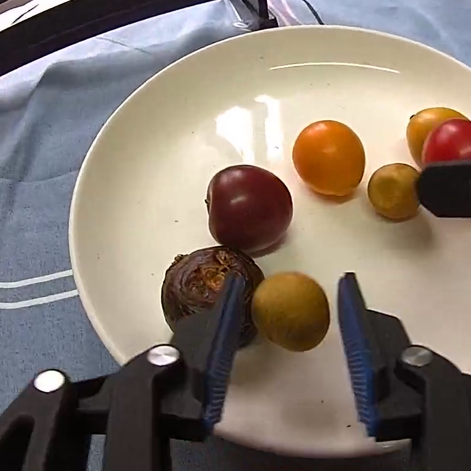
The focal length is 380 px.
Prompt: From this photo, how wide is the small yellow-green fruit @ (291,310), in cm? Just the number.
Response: 2.4

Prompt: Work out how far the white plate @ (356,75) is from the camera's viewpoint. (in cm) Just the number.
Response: 25.0

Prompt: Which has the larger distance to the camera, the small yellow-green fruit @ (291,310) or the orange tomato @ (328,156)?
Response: orange tomato

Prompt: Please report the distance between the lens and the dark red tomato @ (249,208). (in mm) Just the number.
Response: 156

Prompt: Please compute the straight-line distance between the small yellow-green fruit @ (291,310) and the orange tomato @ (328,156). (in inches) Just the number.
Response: 3.5

